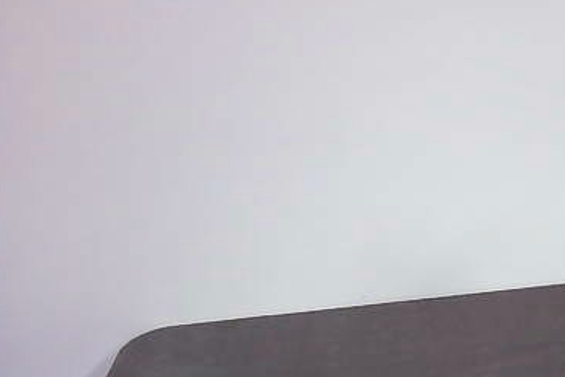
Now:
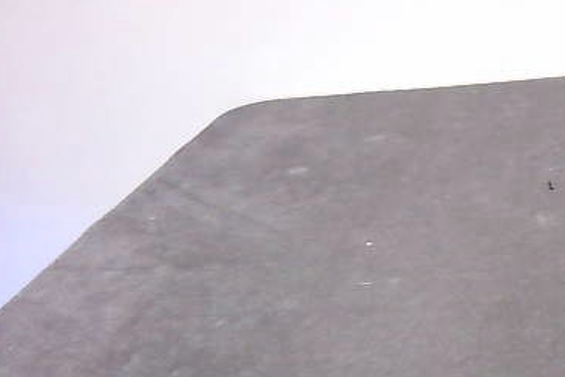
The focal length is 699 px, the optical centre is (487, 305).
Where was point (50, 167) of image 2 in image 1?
out of view
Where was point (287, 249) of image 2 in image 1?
out of view
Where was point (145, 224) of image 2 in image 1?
out of view
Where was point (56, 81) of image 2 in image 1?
out of view
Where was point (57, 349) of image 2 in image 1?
out of view
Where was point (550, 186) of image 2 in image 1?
out of view
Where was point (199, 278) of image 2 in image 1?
out of view
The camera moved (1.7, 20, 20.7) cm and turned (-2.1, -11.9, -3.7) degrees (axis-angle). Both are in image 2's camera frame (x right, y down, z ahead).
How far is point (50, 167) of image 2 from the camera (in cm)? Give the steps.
Same point in image 1: out of view, so can't triangulate
Estimated depth ≈ 79.6 cm
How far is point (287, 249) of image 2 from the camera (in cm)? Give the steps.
Same point in image 1: out of view, so can't triangulate
Estimated depth ≈ 47.2 cm
